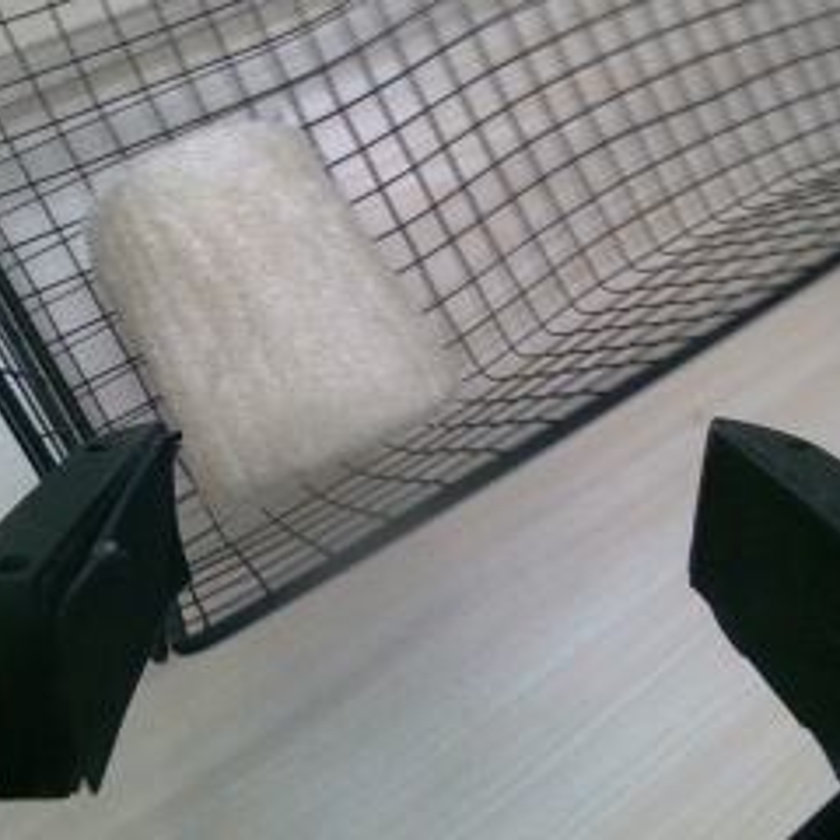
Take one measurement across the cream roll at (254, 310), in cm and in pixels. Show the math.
Real span ≈ 5.6 cm
Opposite edges: (145, 374), (369, 245)
Span in pixels = sqrt((369 - 145)^2 + (374 - 245)^2) = 258 px
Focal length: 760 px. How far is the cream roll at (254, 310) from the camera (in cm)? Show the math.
Distance = focal length * real span / span in pixels = 760 * 5.6 / 258 = 16.5 cm
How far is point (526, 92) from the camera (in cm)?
24.3
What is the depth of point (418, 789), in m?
0.230
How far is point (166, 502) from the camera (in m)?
0.094
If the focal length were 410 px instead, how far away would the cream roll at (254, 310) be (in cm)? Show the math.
Distance = focal length * real span / span in pixels = 410 * 5.6 / 258 = 8.9 cm
